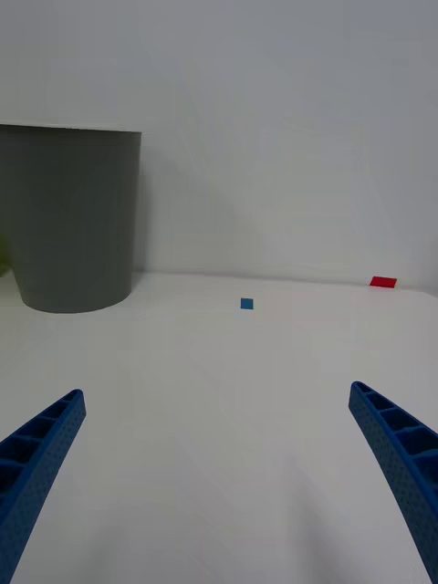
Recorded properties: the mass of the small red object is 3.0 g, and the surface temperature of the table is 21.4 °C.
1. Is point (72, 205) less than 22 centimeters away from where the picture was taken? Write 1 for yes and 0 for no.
0
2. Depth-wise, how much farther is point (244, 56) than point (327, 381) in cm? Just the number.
11.7
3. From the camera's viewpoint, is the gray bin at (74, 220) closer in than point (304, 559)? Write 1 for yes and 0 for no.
0
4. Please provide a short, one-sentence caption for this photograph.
A robotic gripper with blue fingers faces a white surface holding a dark gray container and small blue and red pieces.
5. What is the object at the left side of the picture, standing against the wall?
A dark gray tapered container
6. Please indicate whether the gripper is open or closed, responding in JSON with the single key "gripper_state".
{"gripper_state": "open"}
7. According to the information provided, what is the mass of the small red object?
The mass of the small red object is 3.0 g.
